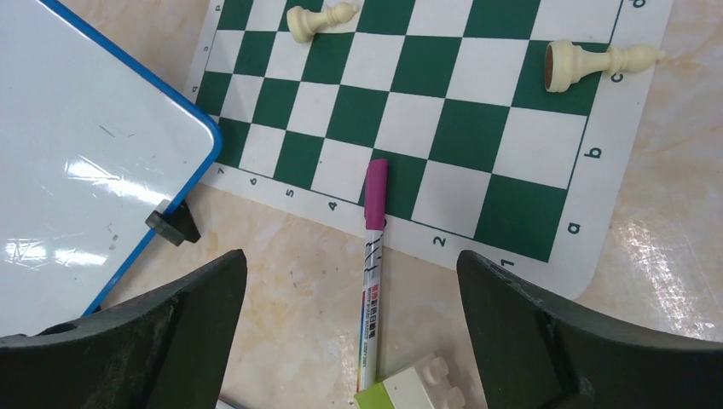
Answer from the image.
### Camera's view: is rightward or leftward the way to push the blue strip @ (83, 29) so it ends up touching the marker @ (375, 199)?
rightward

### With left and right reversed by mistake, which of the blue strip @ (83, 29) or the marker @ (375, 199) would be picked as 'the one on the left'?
the marker

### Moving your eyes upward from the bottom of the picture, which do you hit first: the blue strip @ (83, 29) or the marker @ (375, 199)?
the marker

